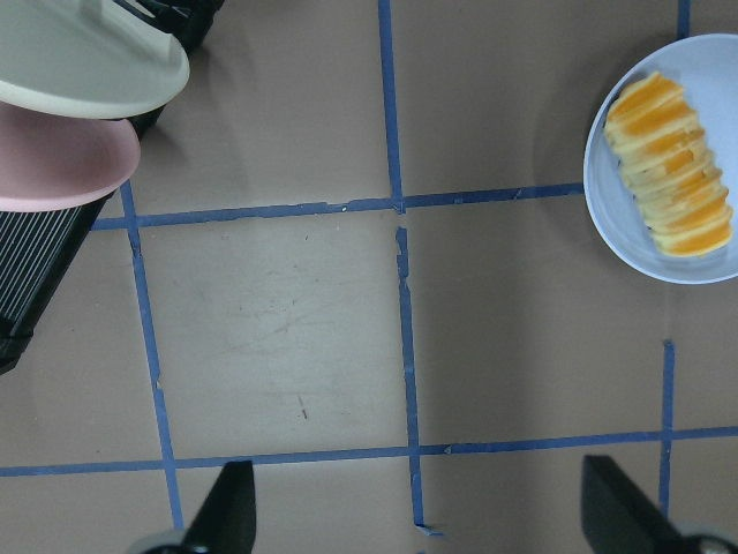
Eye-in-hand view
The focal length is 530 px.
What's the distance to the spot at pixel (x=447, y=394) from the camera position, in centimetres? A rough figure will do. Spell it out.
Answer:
Fifty-one centimetres.
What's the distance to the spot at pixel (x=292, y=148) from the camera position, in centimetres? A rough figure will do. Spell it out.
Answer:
Forty-seven centimetres.
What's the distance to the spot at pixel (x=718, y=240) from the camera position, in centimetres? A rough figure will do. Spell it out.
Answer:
Forty-three centimetres.
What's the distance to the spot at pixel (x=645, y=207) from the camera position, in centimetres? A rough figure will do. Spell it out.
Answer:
Forty-four centimetres.
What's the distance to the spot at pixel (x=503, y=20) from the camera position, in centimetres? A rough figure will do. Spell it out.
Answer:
Forty-four centimetres.
